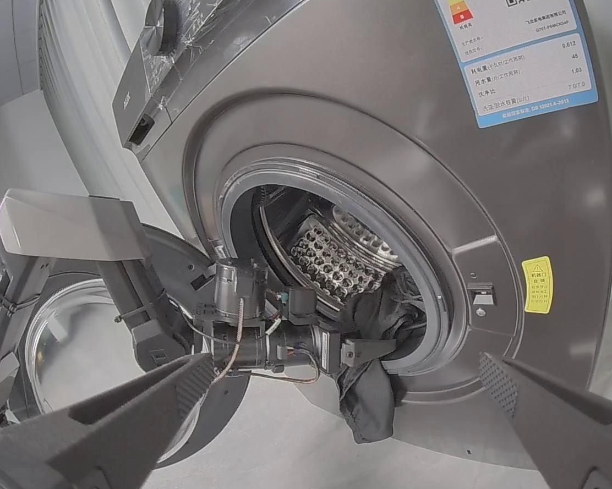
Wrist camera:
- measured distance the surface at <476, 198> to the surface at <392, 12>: 124 mm
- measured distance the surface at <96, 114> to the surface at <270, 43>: 2205 mm
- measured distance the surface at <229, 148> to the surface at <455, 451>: 623 mm
